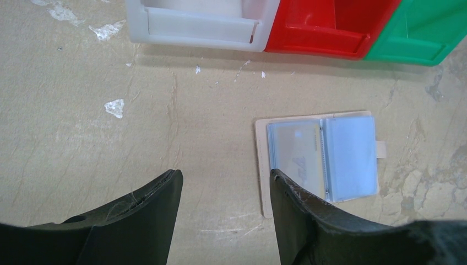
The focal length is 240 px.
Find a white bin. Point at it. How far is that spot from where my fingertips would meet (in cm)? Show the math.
Where the fingertips would meet: at (224, 175), depth ~ 14.8 cm
White bin: at (221, 24), depth ~ 20.0 cm
Forward = object depth - fingertip depth = 20.0 - 14.8 = 5.2 cm
Right of the fingertips ~ -0.6 cm
Down from the fingertips ~ -11.8 cm
Distance = sqrt(forward**2 + right**2 + down**2) = sqrt(5.2**2 + (-0.6)**2 + (-11.8)**2) = 12.9 cm
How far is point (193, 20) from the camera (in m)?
0.193
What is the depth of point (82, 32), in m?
0.205
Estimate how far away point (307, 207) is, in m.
0.086
